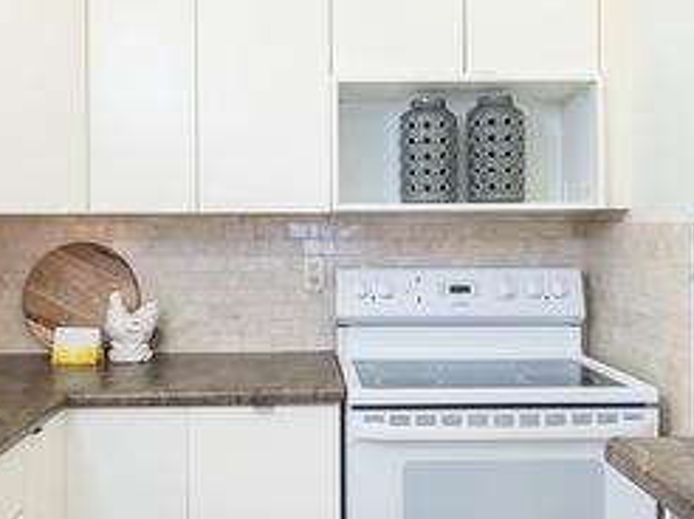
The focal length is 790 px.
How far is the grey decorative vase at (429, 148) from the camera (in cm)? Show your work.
Endpoints: (429, 95), (429, 203)
Physical size ≈ 33.4 cm
Size in pixels = 203 - 95 = 108 px
Depth = focal length * physical size / size in pixels = 790 * 33.4 / 108 = 244.3 cm
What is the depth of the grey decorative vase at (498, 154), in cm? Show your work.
Endpoints: (495, 93), (495, 203)
Physical size ≈ 33.8 cm
Size in pixels = 203 - 93 = 110 px
Depth = focal length * physical size / size in pixels = 790 * 33.8 / 110 = 242.7 cm
